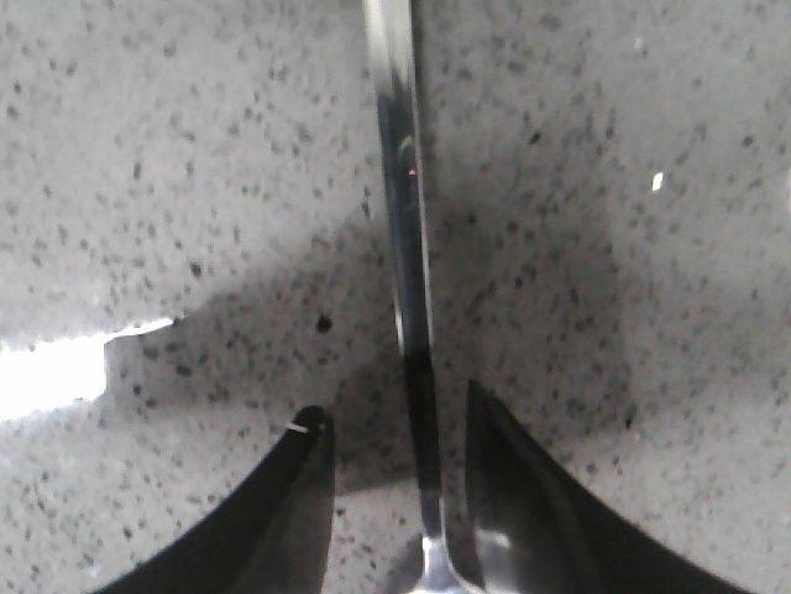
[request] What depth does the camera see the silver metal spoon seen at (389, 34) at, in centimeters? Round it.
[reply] It's roughly 11 centimetres from the lens.
